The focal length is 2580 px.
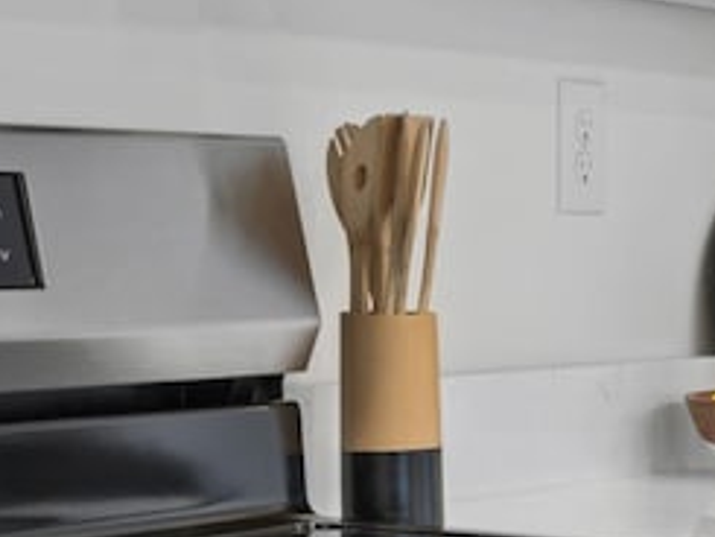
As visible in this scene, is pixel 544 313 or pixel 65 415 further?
pixel 544 313

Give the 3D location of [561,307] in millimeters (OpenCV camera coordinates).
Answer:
(192, 37, 2422)

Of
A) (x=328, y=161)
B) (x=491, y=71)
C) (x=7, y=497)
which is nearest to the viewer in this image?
(x=7, y=497)

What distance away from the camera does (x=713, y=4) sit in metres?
2.56

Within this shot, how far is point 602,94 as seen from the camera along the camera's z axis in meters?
2.48

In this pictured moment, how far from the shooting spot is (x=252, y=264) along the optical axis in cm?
186

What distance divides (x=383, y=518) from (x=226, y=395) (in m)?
0.15

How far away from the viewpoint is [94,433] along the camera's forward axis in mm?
1723

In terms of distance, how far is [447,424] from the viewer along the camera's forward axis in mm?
2179

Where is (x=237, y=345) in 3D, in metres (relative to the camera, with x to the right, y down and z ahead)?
(-0.08, 0.05, 1.84)

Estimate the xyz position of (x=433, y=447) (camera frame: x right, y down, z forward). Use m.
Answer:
(0.06, 0.13, 1.90)

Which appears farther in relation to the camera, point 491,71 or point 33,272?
point 491,71

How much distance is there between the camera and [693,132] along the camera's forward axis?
263cm

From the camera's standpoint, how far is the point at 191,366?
1.79 meters

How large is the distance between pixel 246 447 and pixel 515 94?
0.63 meters

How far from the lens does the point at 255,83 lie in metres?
2.06

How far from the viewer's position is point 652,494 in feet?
7.40

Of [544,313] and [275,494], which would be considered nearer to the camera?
[275,494]

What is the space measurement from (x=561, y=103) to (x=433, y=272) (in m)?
0.39

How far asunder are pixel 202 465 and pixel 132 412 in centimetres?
7

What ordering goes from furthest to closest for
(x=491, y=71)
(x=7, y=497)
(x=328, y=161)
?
(x=491, y=71)
(x=328, y=161)
(x=7, y=497)

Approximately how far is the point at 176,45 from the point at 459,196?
398 mm

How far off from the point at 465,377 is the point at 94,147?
0.55 meters
